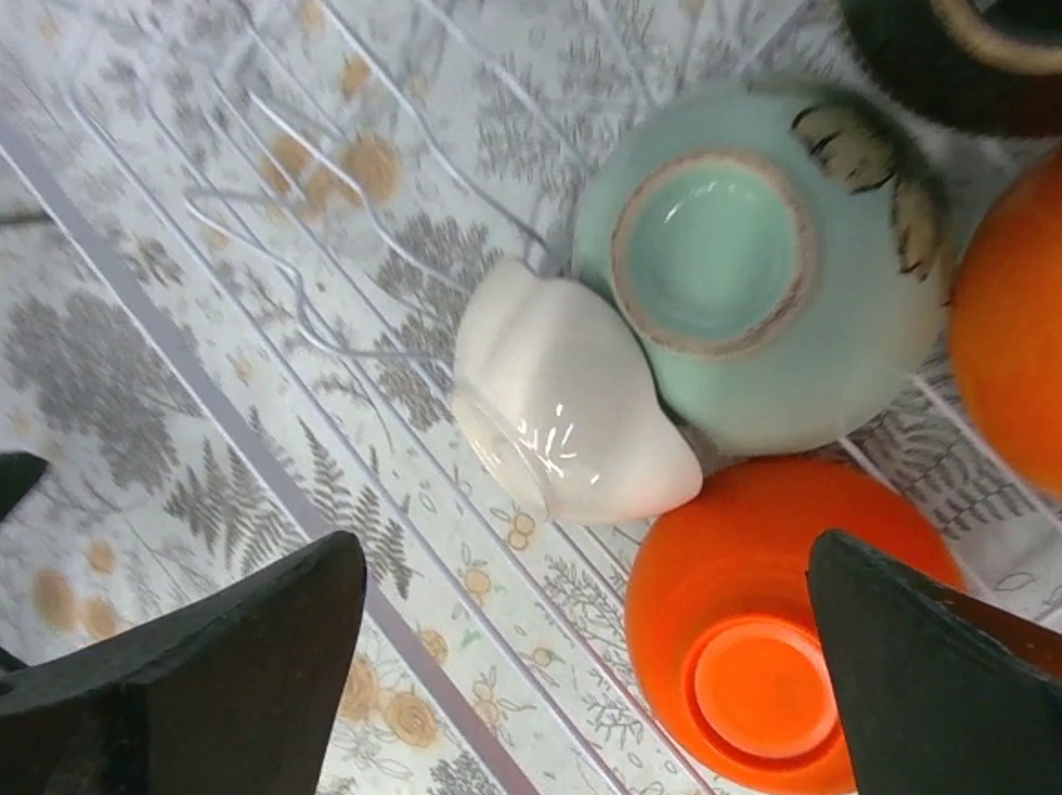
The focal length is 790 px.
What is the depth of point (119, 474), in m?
0.429
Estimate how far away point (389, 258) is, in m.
0.341
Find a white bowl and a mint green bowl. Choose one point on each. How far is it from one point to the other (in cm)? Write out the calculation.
White bowl: pixel (579, 445), depth ≈ 22.7 cm
Mint green bowl: pixel (761, 247), depth ≈ 19.3 cm
Gap across the image ≈ 6.6 cm
Depth gap = 22.7 − 19.3 = 3.4 cm
Total distance = √(gap across the image² + depth gap²) = √(6.6² + 3.4²) = 7.4 cm
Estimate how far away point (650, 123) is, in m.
0.220
